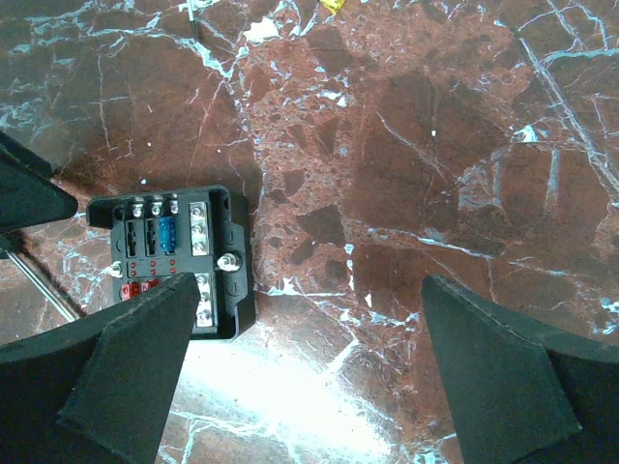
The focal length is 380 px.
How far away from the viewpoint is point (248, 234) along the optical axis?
0.757ft

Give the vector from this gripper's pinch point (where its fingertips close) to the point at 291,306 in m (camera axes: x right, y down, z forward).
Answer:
(-0.007, 0.026, 0.081)

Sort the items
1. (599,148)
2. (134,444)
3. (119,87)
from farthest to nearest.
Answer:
(119,87)
(599,148)
(134,444)

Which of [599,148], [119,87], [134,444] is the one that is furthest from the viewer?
[119,87]

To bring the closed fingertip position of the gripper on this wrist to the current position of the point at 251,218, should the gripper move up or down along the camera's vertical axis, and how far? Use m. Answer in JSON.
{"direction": "up", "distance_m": 0.028}

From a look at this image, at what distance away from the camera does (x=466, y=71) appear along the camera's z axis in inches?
8.62

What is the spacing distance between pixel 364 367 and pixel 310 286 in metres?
0.057

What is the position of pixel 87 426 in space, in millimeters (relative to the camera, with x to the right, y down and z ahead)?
(-45, 39, 75)

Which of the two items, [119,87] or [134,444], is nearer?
[134,444]

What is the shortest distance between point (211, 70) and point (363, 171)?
118 millimetres

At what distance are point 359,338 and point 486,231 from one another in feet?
0.313

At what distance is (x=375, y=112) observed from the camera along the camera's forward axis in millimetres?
226

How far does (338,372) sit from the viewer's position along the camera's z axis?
22.5 centimetres

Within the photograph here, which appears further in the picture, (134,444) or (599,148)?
(599,148)

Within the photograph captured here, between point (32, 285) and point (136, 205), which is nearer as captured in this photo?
point (136, 205)

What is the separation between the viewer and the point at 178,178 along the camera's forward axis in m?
0.244

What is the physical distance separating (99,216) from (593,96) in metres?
0.290

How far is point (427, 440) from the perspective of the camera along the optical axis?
0.216 metres

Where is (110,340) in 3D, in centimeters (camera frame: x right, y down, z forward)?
(-4.5, 2.3, 8.4)

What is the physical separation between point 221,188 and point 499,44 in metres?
0.178

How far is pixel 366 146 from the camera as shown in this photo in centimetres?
22.6

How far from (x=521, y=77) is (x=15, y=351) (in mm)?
253

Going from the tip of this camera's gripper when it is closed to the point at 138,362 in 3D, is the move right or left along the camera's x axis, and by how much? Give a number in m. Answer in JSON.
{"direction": "left", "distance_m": 0.039}

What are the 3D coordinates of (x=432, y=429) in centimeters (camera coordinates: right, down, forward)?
(6.9, 11.2, 21.6)

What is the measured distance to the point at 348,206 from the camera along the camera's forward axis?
22.7 centimetres

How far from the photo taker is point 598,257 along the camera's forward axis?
205 millimetres

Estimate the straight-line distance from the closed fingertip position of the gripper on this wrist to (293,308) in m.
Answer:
0.086
